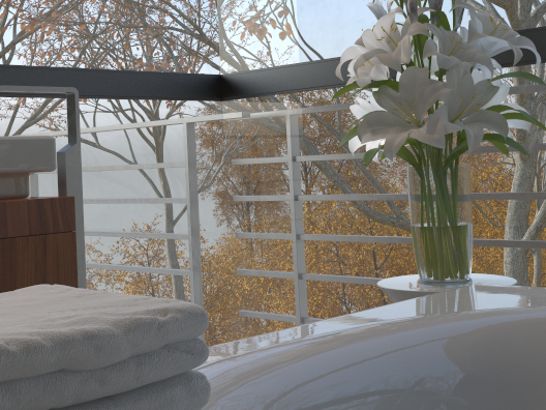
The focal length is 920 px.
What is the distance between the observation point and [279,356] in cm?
129

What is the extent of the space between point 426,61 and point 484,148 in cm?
463

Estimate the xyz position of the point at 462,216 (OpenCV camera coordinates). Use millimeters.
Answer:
(415, 24, 2052)

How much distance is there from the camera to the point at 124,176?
17.8 ft

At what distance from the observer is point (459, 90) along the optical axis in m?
2.01

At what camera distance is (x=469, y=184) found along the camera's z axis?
2.07 m

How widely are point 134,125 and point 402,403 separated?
6.91 metres

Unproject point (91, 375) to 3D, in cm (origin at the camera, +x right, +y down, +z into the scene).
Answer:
(-16, 15, 80)

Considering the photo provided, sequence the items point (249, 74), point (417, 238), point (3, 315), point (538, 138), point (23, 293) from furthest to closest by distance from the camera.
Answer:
point (538, 138) > point (249, 74) > point (417, 238) > point (23, 293) > point (3, 315)

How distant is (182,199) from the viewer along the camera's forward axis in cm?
853

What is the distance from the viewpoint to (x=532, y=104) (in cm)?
1453

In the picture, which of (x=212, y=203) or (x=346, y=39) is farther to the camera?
(x=212, y=203)

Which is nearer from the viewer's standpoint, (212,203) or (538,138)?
(212,203)

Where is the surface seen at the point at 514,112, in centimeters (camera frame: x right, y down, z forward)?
(54, -21, 207)

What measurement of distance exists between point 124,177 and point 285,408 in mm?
4298

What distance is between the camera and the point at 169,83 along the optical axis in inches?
119

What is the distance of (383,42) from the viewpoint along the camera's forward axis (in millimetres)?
2040

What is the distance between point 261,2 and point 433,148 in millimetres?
3842

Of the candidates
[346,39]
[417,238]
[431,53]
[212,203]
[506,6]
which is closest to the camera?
[431,53]

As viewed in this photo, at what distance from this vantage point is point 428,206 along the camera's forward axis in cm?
205

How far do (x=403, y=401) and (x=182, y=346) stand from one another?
1.89ft

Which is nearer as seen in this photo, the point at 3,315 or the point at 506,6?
the point at 3,315

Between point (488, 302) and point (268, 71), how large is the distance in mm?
1577
